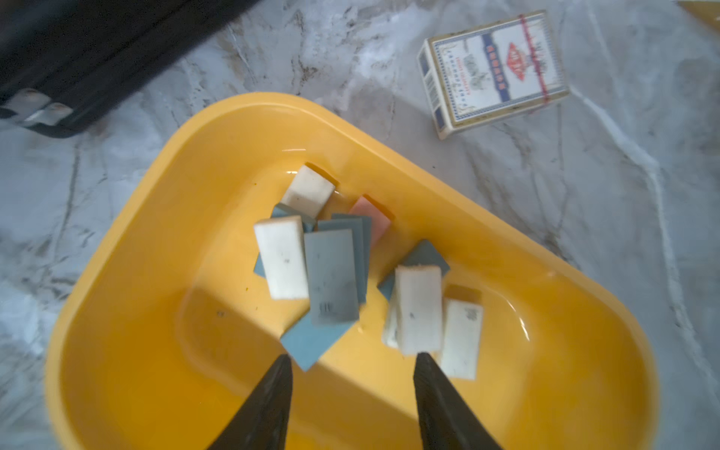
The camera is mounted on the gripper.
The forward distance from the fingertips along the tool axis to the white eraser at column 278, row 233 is 5 cm.
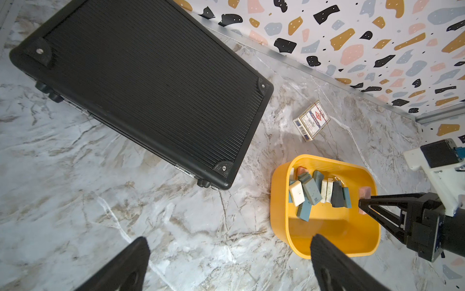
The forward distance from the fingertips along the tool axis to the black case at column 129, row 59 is 19 cm.
